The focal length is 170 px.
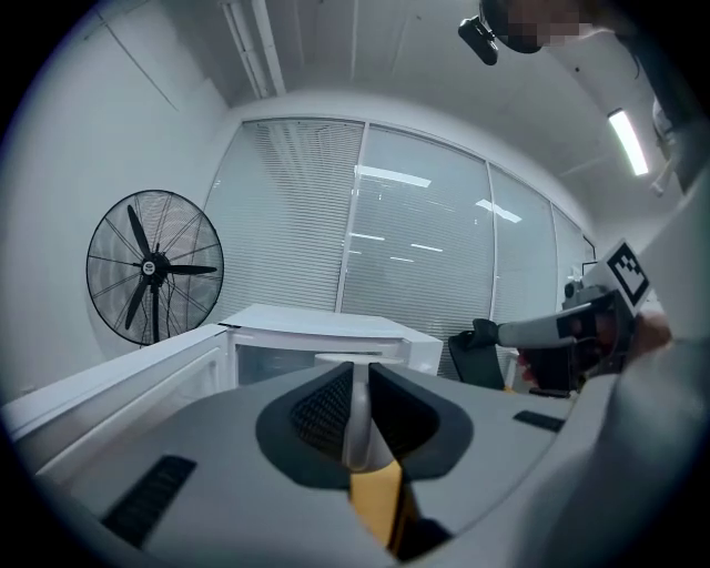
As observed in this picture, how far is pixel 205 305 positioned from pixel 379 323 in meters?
0.936

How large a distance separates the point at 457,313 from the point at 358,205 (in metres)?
0.947

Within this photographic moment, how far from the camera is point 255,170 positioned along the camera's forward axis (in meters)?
0.946

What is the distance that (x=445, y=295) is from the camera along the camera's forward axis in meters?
1.004

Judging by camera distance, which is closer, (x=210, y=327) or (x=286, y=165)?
(x=210, y=327)

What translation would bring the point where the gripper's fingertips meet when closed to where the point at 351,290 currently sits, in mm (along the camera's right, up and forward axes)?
(-42, 15, 851)

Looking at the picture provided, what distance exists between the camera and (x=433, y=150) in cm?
105.7

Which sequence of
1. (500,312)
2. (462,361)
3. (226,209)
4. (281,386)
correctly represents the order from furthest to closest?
(500,312) > (226,209) > (462,361) > (281,386)

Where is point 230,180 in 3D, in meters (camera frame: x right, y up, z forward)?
(-0.917, 0.749, 0.926)

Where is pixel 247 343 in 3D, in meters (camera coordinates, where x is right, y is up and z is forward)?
(-0.183, -0.101, 0.243)

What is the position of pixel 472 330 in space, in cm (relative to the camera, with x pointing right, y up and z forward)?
(79.5, -32.3, 100.5)

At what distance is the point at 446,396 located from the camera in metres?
0.058

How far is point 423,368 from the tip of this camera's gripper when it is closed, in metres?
0.284

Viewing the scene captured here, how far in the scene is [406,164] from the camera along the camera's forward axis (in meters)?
1.028

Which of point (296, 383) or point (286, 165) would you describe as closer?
point (296, 383)

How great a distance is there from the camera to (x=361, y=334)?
0.317 m

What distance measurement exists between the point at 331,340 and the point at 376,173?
3.678 ft

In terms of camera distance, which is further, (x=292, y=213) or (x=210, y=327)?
(x=292, y=213)

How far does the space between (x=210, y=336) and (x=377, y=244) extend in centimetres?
92.2

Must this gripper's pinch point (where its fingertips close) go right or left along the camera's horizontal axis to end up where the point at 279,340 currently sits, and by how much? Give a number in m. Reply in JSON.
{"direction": "left", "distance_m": 0.140}

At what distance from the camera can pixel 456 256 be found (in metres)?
1.023

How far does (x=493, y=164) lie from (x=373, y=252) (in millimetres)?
1484

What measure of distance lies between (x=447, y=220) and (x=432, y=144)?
27.23 inches

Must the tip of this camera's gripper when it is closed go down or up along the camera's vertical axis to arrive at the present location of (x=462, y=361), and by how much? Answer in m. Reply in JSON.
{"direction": "down", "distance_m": 0.369}

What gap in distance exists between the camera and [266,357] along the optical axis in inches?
18.61

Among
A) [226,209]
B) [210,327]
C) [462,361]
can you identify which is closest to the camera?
[210,327]

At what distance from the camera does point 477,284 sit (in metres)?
1.028
